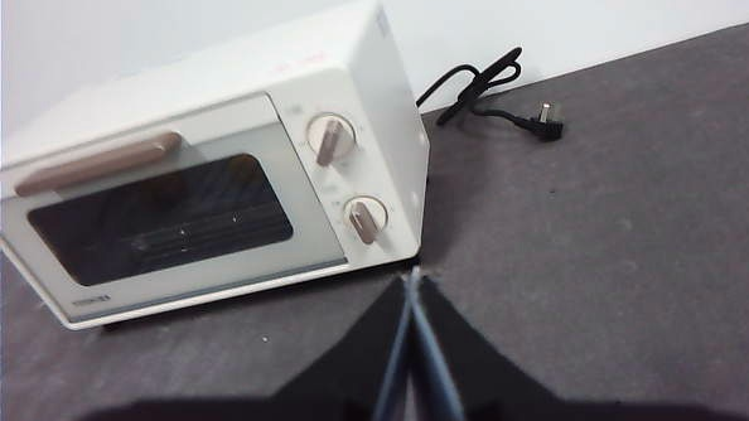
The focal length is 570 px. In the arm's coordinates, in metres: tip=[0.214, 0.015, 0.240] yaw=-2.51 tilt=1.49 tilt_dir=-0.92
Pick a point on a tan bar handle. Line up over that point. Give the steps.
Tan bar handle: pixel (149, 150)
Spot straight below the gripper: below the picture
Gap right in the picture ≈ -0.208 m
Gap up in the picture ≈ 0.285 m
Picture right, in the arm's axes = (cos(yaw), sin(yaw)) = (cos(-2.51), sin(-2.51)) = (-0.807, -0.590)
Picture up, in the arm's axes = (-sin(yaw), cos(yaw)) = (0.590, -0.807)
Move = gap right × picture right + gap up × picture up = -0.208 × (-0.807, -0.590) + 0.285 × (0.590, -0.807) = (0.336, -0.107) m
Goal = tip + move = (0.214, 0.015) + (0.336, -0.107) = (0.550, -0.092) m
Distance to move = √(0.336² + (-0.107)²) = 0.353 m
Lined up before the move (within 0.02 m)? 0.353 ≥ 0.02, so no
